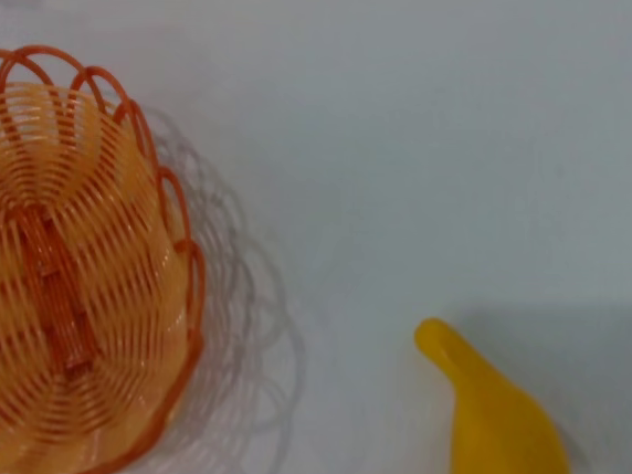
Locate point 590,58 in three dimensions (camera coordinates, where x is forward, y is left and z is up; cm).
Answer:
(28.3, -11.4, 7.5)

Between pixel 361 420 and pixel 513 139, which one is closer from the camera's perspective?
pixel 361 420

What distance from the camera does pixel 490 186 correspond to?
0.856ft

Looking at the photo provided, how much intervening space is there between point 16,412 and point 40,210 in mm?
84

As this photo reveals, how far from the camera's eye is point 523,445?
19.8cm

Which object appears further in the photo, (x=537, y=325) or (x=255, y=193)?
(x=255, y=193)

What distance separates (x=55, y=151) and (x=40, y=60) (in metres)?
0.07

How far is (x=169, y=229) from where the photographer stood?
23.9 cm

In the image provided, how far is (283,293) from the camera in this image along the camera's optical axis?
25.2cm

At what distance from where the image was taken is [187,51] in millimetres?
320

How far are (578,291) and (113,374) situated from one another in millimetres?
166

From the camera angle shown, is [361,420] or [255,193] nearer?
[361,420]

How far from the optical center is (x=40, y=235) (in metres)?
0.27

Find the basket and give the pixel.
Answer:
[64,277]

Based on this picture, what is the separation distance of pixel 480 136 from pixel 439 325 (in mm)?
87

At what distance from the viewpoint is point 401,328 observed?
9.38 inches

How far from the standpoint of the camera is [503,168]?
26.4 centimetres

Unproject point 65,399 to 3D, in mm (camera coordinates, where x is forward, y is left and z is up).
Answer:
(235, 87, -57)
